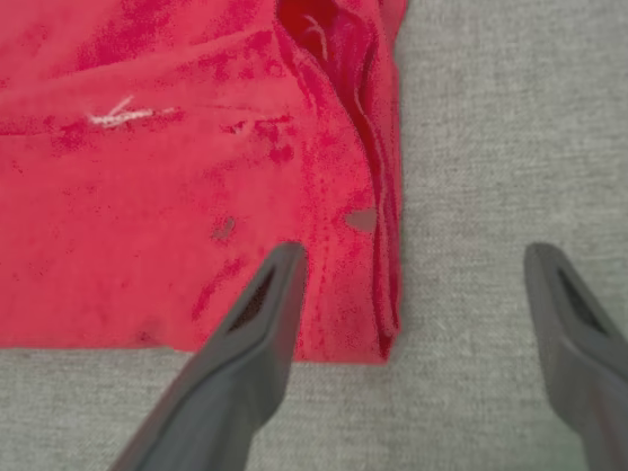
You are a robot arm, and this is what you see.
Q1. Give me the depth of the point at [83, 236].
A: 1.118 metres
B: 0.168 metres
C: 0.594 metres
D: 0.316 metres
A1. B

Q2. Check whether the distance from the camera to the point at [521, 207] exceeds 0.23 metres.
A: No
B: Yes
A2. A

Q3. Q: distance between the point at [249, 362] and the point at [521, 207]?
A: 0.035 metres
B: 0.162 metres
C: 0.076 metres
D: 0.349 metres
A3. C

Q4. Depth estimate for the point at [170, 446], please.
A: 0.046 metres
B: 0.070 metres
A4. B

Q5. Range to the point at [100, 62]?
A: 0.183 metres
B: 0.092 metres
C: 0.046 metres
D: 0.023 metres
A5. A

